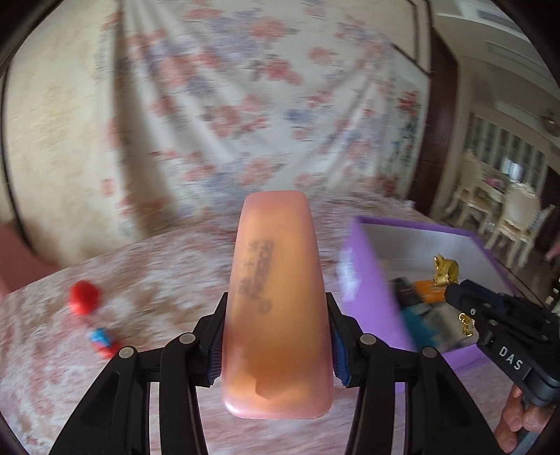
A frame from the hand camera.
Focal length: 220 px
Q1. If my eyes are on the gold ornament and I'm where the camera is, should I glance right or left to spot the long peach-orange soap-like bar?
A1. left

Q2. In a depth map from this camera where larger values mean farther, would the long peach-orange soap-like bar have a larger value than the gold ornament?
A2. no

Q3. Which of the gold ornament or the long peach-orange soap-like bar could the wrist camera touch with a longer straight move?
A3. the gold ornament

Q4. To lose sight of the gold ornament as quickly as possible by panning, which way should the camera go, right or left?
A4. left

